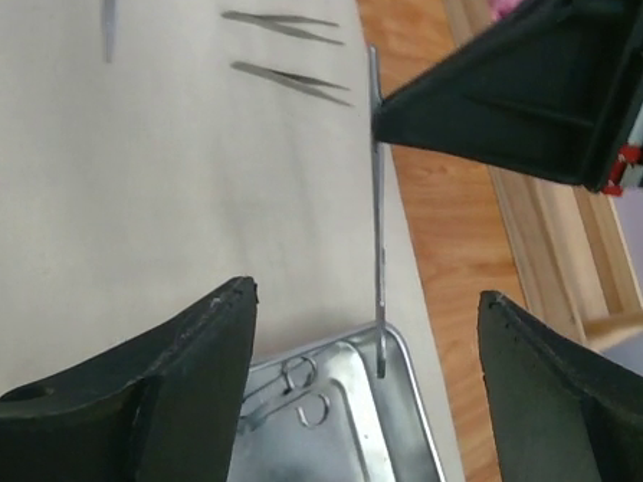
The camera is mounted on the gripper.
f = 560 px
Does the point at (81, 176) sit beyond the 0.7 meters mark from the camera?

No.

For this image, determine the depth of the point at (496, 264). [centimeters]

62.2 centimeters.

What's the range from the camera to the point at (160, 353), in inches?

3.8 inches.

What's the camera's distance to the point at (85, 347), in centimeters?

31.7 centimeters.

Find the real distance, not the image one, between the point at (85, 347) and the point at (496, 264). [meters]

0.448 meters.

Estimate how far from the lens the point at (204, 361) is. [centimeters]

10.6 centimeters.

